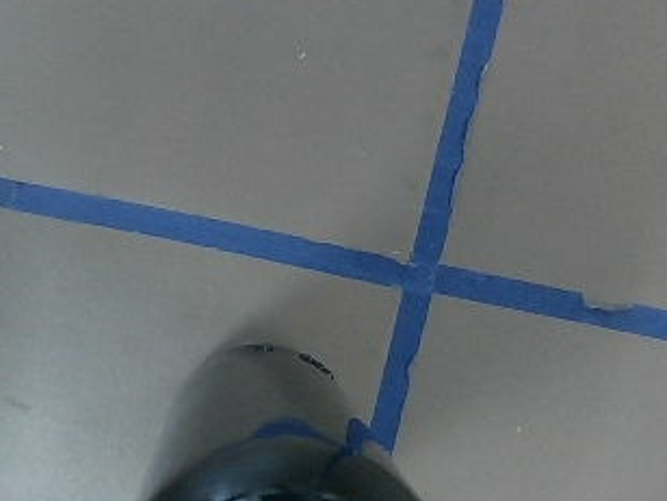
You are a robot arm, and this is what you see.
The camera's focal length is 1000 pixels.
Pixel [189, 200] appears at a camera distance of 341 mm.
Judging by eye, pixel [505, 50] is 340 mm from the camera.
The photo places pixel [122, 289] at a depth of 343 mm.
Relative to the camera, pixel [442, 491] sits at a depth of 351 mm.
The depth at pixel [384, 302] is 346 mm.
